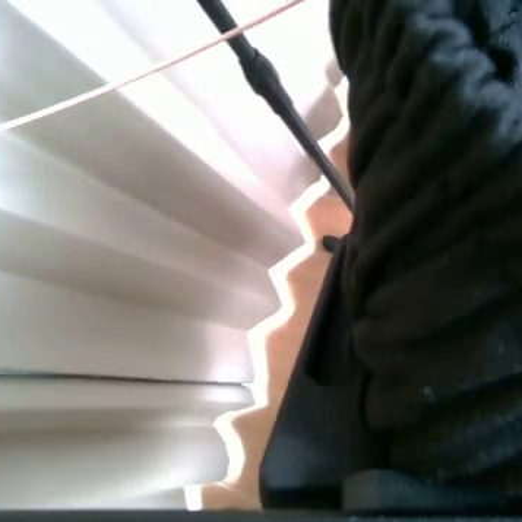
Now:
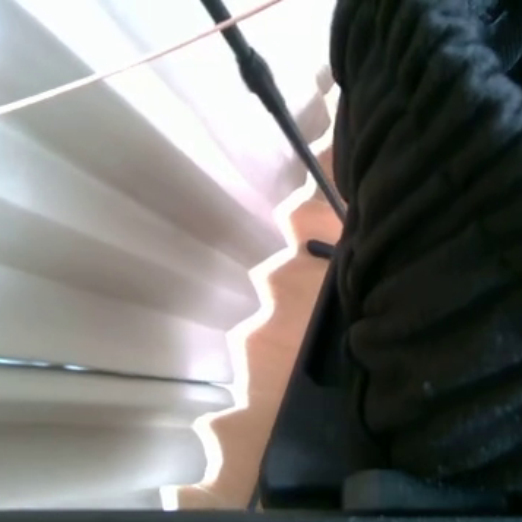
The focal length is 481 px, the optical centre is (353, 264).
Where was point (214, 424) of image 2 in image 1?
[235, 423]
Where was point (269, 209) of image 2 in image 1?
[285, 207]
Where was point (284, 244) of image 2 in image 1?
[302, 241]
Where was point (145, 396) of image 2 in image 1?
[159, 399]
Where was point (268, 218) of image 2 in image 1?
[284, 216]
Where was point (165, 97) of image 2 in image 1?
[175, 99]
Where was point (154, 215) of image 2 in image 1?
[167, 219]
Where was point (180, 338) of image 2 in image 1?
[198, 340]
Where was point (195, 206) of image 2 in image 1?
[208, 208]
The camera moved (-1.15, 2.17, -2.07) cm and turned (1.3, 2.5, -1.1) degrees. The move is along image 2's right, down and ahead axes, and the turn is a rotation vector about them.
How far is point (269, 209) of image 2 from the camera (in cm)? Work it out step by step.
Same point in image 1: (285, 207)
Lens distortion: small
Corrected for the turn = (285, 207) rotated by (-1.3, -2.5, 1.1) degrees = (265, 216)
Disparity in y = 216 - 209 = 7 px, too small to triangulate
Estimated depth ≈ 138.8 cm
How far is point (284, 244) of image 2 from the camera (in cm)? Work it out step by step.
Same point in image 1: (302, 241)
Lens distortion: small
Corrected for the turn = (302, 241) rotated by (-1.3, -2.5, 1.1) degrees = (281, 251)
Disparity in y = 251 - 244 = 7 px, too small to triangulate
Estimated depth ≈ 143.5 cm
